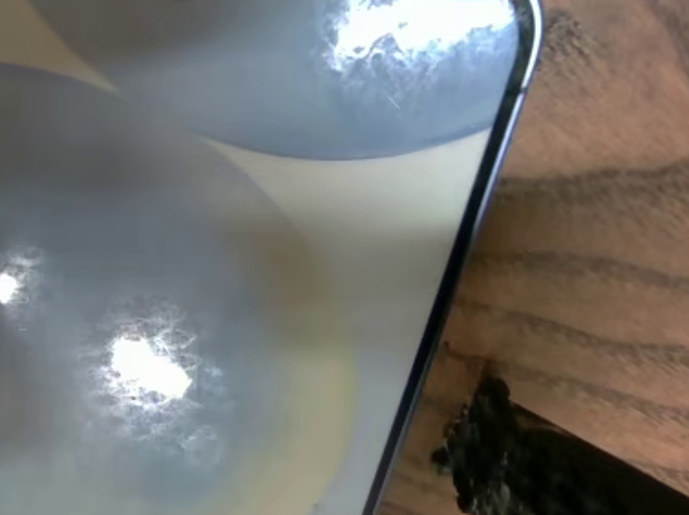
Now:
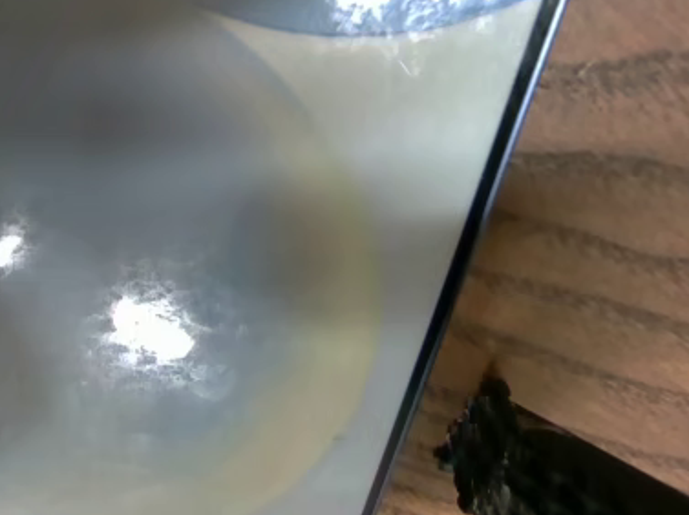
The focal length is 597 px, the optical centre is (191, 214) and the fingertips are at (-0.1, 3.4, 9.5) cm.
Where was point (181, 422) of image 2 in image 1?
[172, 471]
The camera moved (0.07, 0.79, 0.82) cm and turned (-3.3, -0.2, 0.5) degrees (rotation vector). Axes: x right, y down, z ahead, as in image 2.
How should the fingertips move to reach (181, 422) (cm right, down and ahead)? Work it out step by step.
Match in image 1: (172, 471)
Lens distortion: small
With the camera's turn undone = (172, 471) rotated by (3.3, 0.2, -0.5) degrees = (177, 431)
Parallax in y = 431 - 422 = 9 px, too small to triangulate
Depth by eye ≈ 9.4 cm
Right of the camera = (x - centre x) · depth / focal length = (181 - 191) · 9.4 / 597 = -0.2 cm
Down from the camera = (y - centre y) · depth / focal length = (422 - 214) · 9.4 / 597 = 3.3 cm
Offset = (right, down, depth) - fingertips = (-0.2, 3.3, 9.4) - (-0.1, 3.4, 9.5) = (-0.1, -0.1, -0.1) cm
Between the fingers? yes
